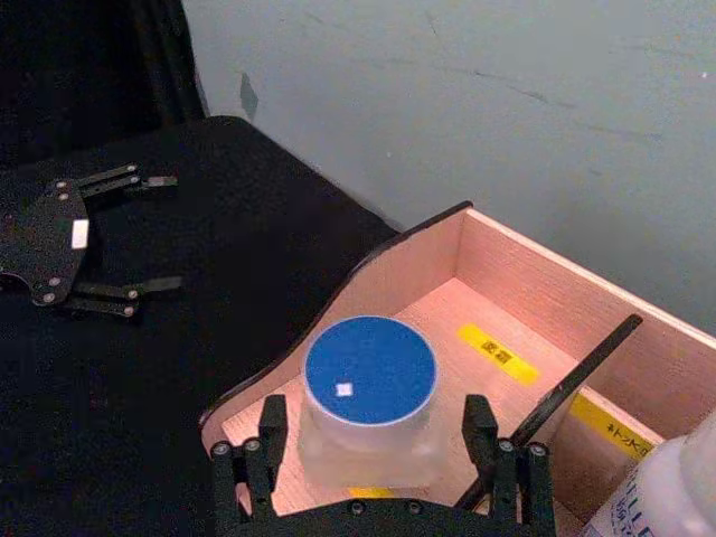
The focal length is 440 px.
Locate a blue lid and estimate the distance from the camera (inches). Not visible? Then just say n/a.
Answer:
x=369, y=375, 6.4 inches
